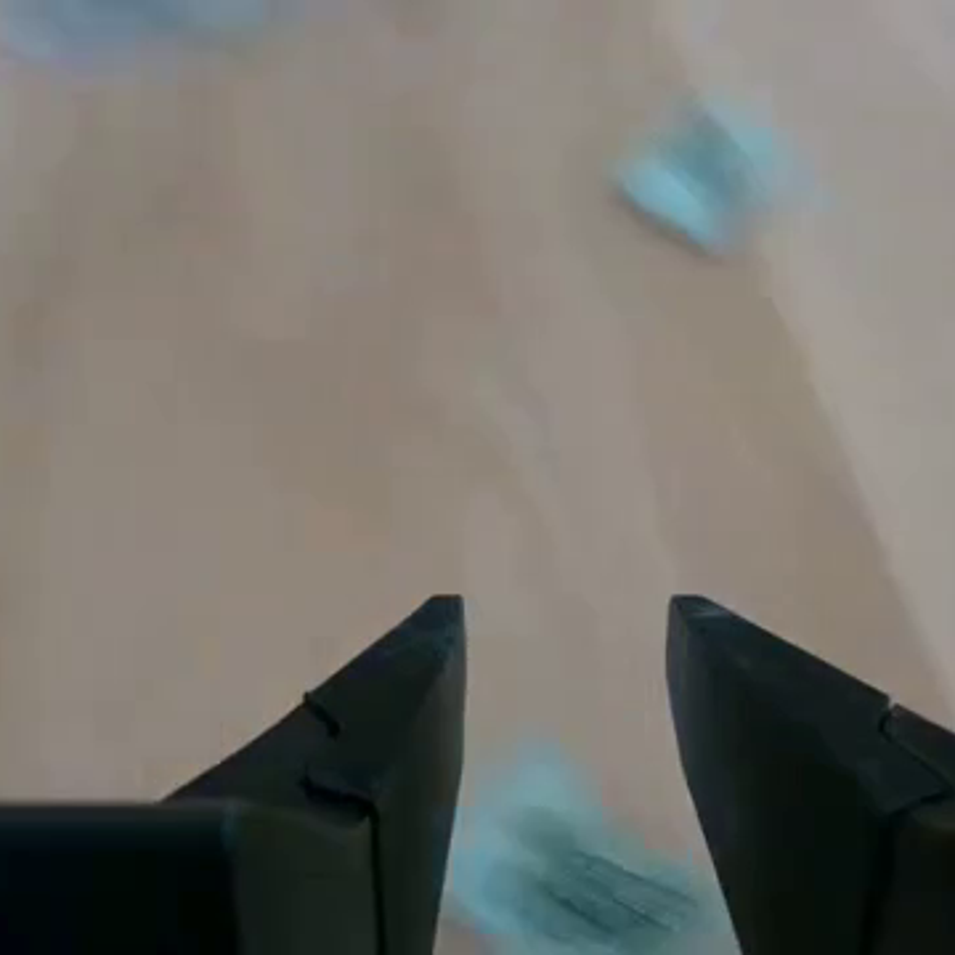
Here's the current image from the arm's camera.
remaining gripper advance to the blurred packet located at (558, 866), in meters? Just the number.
0.022
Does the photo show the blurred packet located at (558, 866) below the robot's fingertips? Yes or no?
yes
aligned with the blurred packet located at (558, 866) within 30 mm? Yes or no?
no
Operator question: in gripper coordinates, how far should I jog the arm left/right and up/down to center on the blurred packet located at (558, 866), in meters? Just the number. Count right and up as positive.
[0.002, -0.060]
